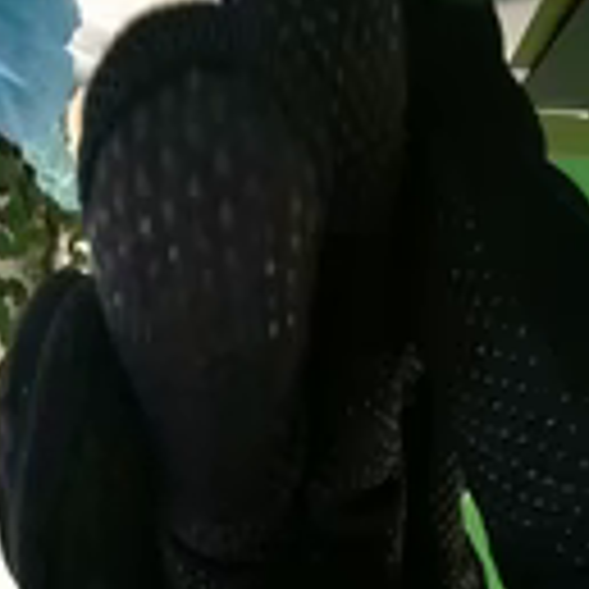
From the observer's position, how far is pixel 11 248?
287.2 cm

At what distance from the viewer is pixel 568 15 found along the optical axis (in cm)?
12.1

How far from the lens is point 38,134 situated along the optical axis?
0.10 meters

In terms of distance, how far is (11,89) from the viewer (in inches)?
3.93

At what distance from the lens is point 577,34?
13.3 centimetres

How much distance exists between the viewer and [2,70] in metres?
0.09
